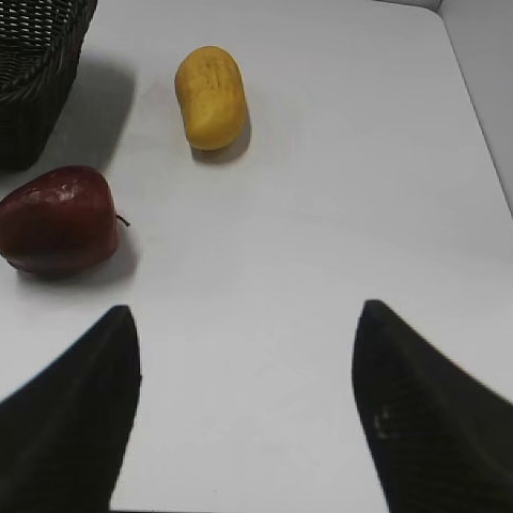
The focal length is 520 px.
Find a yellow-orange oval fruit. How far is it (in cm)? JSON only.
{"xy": [212, 96], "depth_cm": 45.3}
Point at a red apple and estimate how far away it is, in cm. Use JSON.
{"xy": [55, 219], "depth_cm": 33.8}
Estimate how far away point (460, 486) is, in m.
0.07
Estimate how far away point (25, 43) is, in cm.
52.0
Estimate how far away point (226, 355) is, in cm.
35.8
